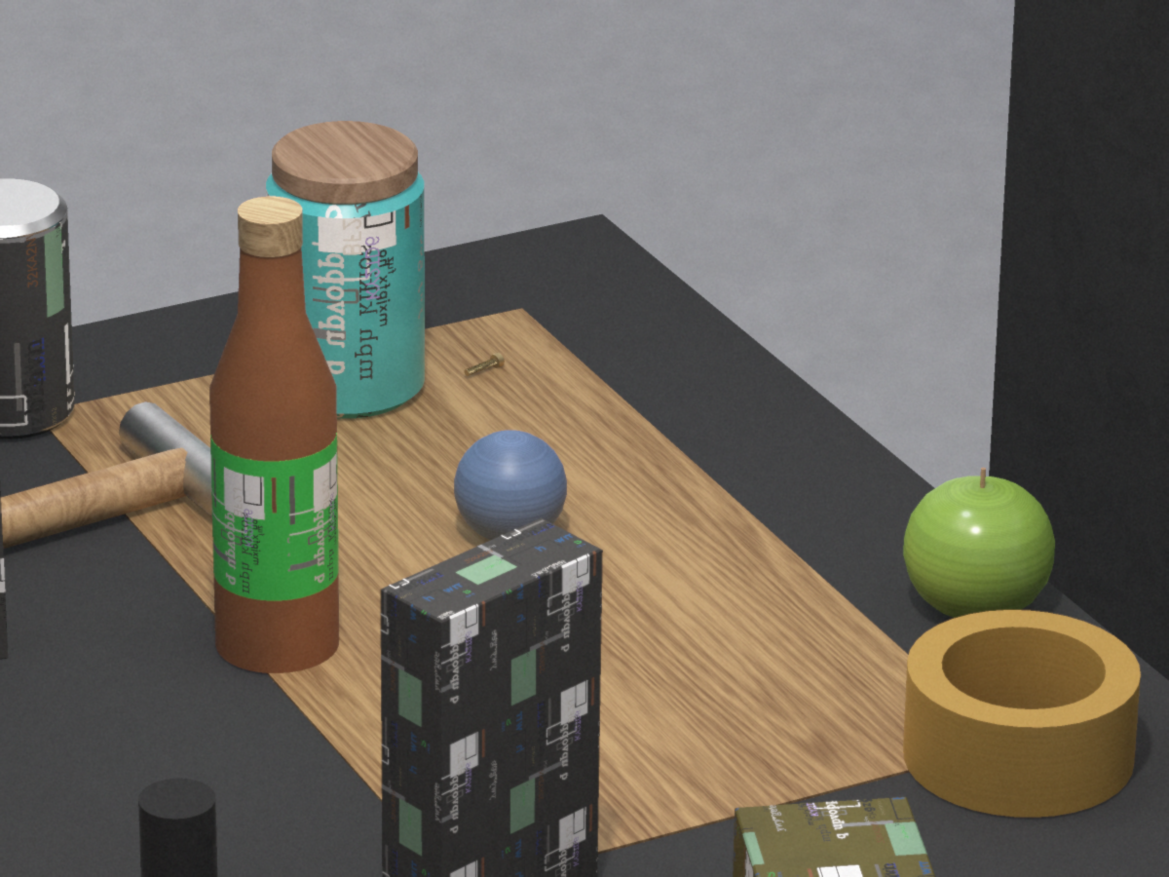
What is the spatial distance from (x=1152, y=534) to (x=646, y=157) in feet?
7.073

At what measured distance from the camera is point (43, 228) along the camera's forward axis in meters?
2.671

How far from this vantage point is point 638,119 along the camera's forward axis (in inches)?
206.43

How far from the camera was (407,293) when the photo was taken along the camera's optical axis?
8.935 feet

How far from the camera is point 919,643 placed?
2.448 meters

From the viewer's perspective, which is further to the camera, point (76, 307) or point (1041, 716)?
point (76, 307)

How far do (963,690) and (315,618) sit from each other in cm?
31.1

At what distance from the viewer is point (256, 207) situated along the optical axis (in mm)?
2433

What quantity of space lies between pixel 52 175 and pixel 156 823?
2871 mm

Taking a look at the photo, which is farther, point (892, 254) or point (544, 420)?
point (892, 254)

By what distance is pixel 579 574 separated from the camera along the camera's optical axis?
2.261m

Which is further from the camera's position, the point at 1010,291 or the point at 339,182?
the point at 1010,291

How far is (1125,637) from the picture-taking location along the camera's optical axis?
3103 millimetres

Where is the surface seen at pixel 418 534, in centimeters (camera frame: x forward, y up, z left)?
(263.5, -4.8, 8.4)

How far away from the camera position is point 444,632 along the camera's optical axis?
2.212 meters

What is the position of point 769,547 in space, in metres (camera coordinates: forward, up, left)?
(2.628, -0.054, -0.093)

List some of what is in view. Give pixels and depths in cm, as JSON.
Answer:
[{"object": "ball", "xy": [509, 483], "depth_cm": 259.2}]

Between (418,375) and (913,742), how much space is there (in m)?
0.442
